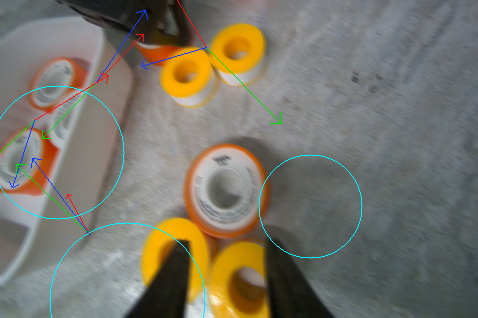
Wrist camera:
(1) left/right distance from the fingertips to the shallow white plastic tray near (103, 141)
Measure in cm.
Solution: Left 12.4 cm
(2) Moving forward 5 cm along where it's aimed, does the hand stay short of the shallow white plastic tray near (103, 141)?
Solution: Yes
